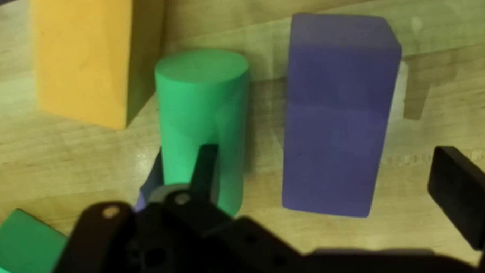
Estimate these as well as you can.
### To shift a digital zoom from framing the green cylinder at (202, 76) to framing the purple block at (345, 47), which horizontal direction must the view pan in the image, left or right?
Right.

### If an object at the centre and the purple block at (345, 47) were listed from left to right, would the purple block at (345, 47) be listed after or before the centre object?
After.

